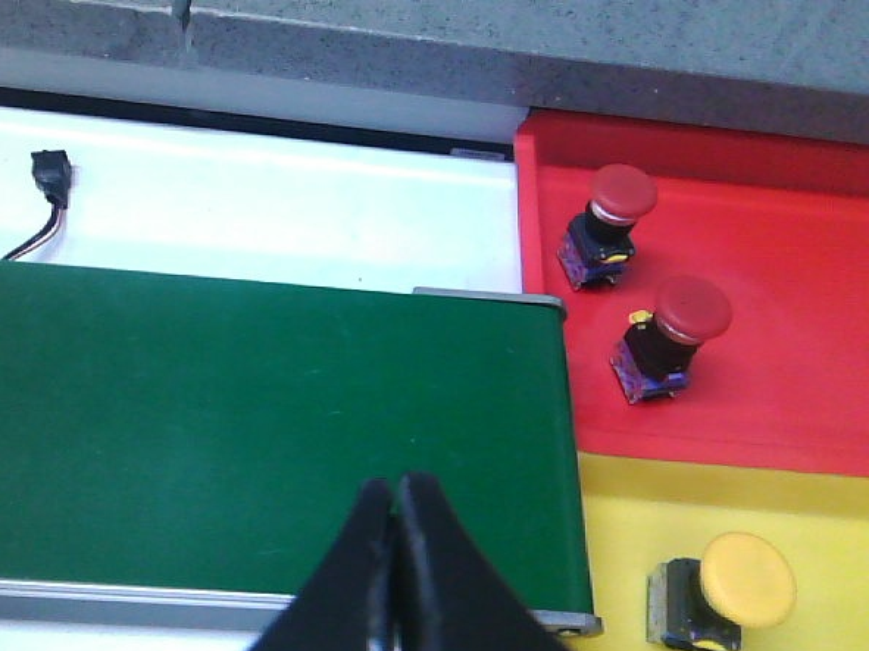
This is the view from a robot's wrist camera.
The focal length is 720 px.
Given the gripper's current pointing direction, how far ahead of the fingertips is the small black plug located at (x=50, y=165)?
~36.4 cm

wrist cam says up or down from the tool axis for the yellow button located at (x=749, y=587)?
Down

If the end effector travels 5.8 cm straight along where it's pointed, does it stop short of the yellow button located at (x=749, y=587)? Answer yes or no.
Yes

How far left or right of the fingertips is the small black plug located at (x=50, y=165)?
Left: 22.0 cm

